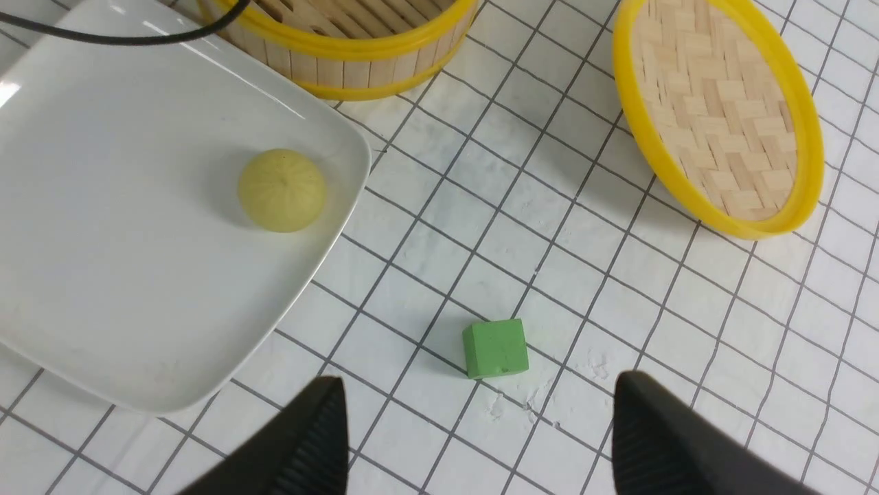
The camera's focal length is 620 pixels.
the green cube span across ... 4.1 cm
